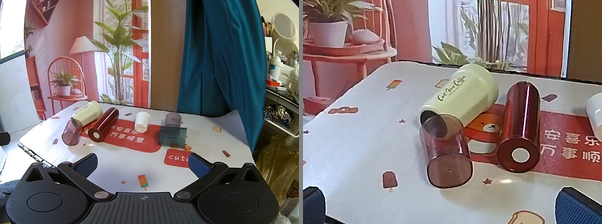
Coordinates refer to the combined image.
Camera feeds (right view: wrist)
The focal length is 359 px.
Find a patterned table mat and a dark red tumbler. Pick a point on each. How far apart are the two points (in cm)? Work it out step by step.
Patterned table mat: pixel (368, 164), depth ≈ 54.6 cm
Dark red tumbler: pixel (519, 133), depth ≈ 50.0 cm
Difference across the image ≈ 23.1 cm
Depth difference = 54.6 - 50.0 = 4.6 cm
Straight-line distance = sqrt(difference across the image^2 + depth difference^2) = sqrt(23.1^2 + 4.6^2) = 23.6 cm
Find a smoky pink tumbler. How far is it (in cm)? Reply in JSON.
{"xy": [445, 154], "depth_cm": 46.5}
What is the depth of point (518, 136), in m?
0.489
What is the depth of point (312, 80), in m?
1.194
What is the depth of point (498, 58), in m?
1.018
